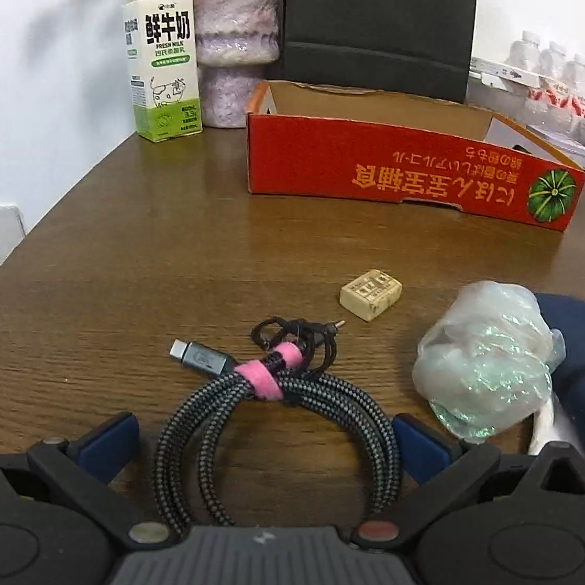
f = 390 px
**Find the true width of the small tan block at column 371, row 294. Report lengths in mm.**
24 mm

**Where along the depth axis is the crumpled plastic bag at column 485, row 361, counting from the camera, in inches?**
5.1 in

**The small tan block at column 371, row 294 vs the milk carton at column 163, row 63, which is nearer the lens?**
the small tan block

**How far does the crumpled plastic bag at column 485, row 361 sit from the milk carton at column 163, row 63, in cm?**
47.0 cm

